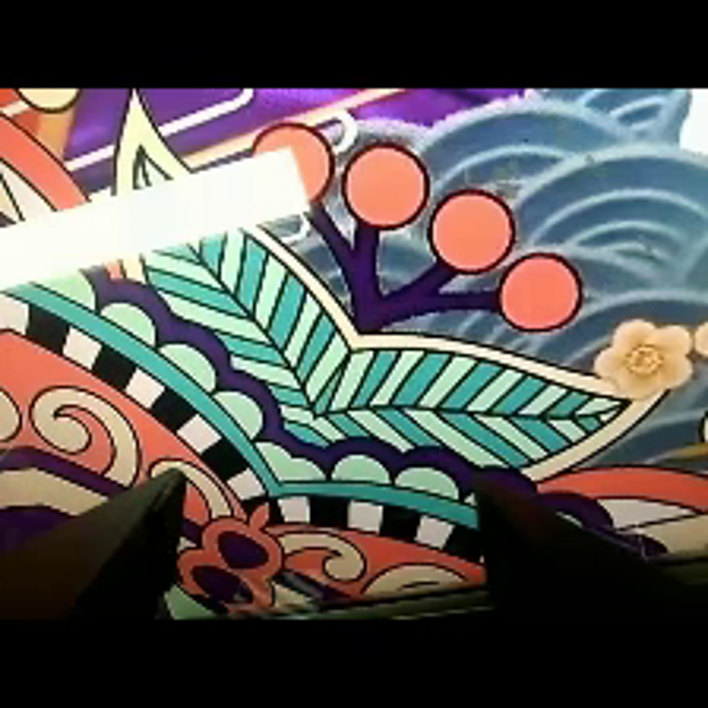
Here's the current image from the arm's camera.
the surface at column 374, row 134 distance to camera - 26.1cm.
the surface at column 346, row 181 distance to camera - 27.1cm.
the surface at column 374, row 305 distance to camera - 29.3cm.
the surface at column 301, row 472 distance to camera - 34.0cm.
